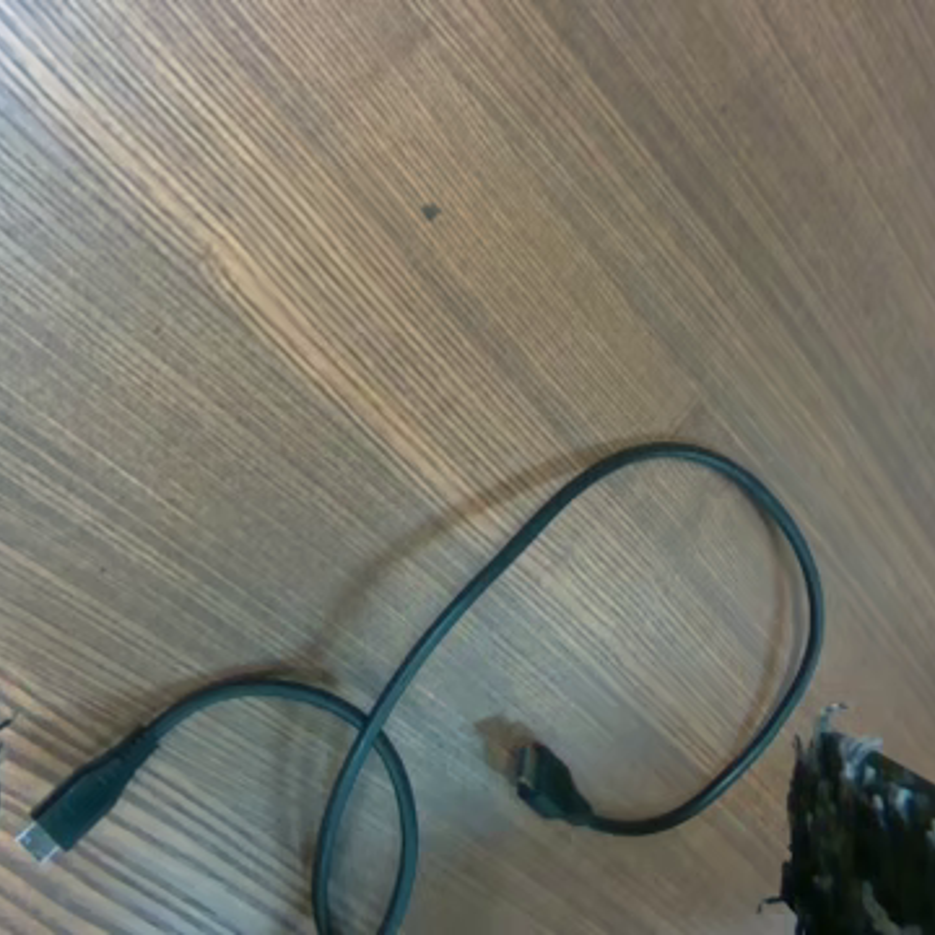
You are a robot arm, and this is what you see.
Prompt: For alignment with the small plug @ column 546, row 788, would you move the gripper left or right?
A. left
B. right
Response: B

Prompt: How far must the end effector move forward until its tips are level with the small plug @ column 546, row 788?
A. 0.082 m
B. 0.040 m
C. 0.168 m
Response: C

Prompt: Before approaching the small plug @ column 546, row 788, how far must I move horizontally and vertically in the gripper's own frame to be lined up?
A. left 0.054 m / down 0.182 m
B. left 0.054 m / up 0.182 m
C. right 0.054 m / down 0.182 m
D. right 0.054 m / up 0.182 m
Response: C

